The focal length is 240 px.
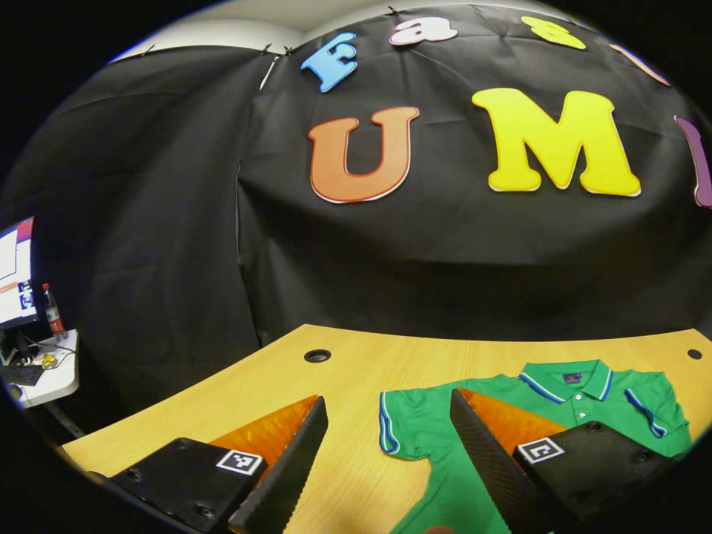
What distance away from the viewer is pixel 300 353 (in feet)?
1.499

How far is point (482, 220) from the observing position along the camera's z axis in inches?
16.98

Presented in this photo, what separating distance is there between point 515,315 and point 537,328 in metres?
0.071

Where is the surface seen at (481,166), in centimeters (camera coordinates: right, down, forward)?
(25.8, -24.9, 41.3)

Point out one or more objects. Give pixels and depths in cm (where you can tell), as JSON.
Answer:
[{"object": "small dark label", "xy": [572, 378], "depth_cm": 21.3}, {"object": "wooden desk", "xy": [357, 371], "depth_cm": 38.2}, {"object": "bottle", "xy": [53, 311]}]

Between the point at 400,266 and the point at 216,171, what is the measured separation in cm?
70.6

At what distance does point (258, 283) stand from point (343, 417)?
1.885 feet

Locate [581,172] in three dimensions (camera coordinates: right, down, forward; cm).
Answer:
(43.9, -22.7, 27.7)

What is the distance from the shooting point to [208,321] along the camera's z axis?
0.667 metres

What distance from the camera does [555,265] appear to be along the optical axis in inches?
14.08

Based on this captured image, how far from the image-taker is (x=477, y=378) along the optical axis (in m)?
0.307

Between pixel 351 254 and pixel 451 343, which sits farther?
pixel 351 254

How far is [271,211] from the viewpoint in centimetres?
66.1

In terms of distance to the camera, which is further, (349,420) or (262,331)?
(262,331)

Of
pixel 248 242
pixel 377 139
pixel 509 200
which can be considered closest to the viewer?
pixel 509 200

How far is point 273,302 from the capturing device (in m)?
0.726

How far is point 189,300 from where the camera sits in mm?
625

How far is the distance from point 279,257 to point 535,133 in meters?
0.761
